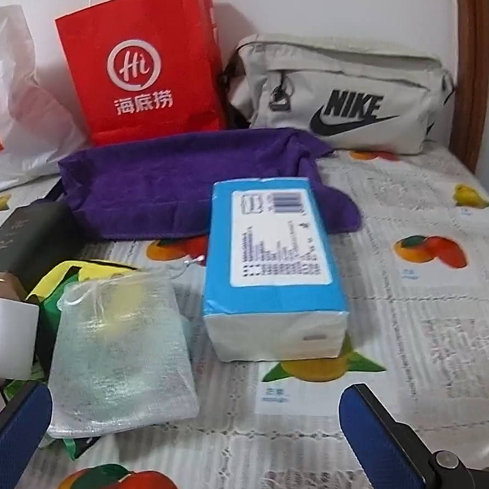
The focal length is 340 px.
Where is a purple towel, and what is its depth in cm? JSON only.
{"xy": [144, 189], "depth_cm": 43.3}
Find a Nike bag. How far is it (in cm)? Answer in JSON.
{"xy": [358, 94], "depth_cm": 39.3}
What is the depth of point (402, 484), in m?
0.062
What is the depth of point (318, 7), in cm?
41.3
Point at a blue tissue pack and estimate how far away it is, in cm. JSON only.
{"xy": [272, 288], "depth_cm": 20.4}
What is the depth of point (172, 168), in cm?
47.1
